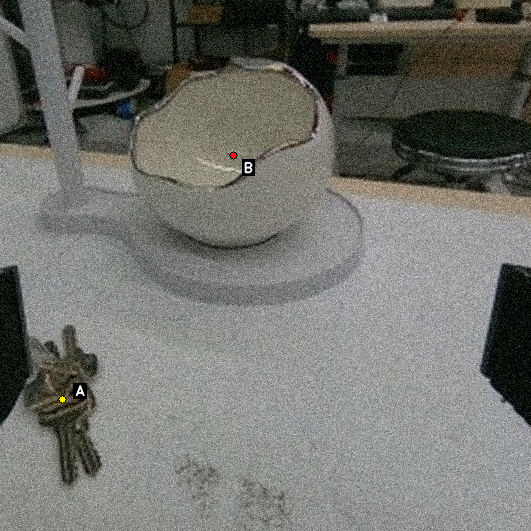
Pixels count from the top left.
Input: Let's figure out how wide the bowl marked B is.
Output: 4.9 inches
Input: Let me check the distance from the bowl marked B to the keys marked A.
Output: 8.7 inches
